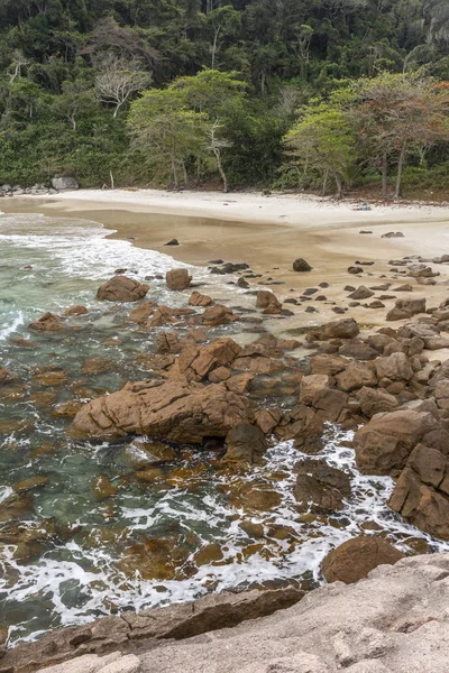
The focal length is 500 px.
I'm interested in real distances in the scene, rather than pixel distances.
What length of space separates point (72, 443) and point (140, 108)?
38539 mm

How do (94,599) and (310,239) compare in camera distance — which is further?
(310,239)

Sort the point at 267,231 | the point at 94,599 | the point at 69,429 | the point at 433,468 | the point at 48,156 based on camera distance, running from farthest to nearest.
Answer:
the point at 48,156
the point at 267,231
the point at 69,429
the point at 433,468
the point at 94,599

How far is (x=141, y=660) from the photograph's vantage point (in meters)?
2.35

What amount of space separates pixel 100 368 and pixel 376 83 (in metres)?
30.3

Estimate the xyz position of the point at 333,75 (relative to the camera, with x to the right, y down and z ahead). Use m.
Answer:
(13.34, -31.82, 60.69)

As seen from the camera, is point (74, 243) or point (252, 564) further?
point (74, 243)

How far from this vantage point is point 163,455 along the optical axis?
5.70 m

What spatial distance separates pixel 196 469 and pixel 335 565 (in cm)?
204

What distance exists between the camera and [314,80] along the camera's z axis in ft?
199

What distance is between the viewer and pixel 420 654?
195 cm

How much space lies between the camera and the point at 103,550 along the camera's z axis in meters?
4.30

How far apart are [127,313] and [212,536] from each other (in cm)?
732

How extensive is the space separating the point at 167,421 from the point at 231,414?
0.77 m

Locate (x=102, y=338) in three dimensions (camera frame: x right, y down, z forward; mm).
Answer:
(-2336, 32, 9547)

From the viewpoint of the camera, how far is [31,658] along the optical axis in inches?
115

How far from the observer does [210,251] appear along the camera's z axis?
18.3 metres

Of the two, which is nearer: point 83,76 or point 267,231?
point 267,231

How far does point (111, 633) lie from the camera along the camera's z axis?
301 cm

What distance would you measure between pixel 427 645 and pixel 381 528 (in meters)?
2.62

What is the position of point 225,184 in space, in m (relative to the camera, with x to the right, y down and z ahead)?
(0.05, -12.47, 40.81)

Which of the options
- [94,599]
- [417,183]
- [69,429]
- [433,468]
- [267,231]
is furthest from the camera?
[417,183]

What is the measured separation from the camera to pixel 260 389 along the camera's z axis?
730cm
